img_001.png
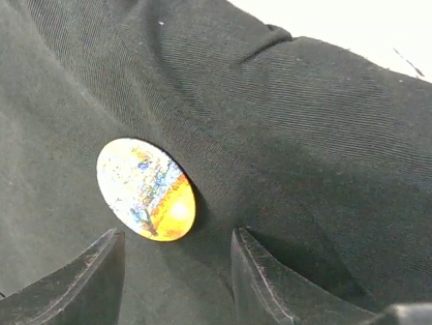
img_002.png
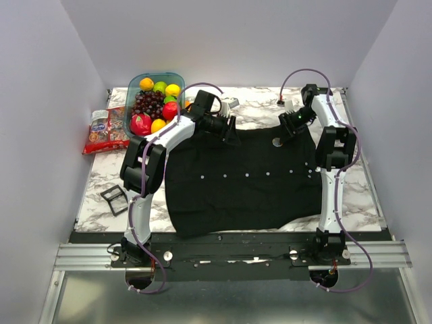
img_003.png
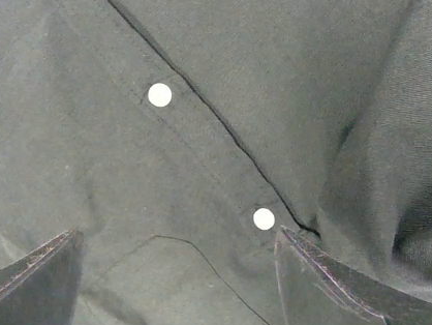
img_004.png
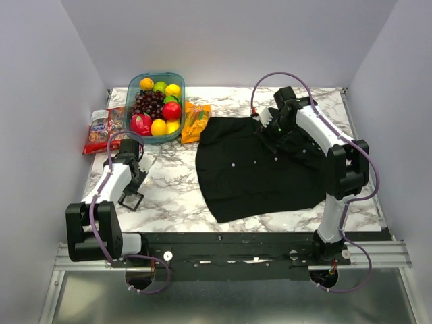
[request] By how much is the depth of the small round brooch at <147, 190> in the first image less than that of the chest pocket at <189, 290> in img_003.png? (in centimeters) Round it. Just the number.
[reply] 10
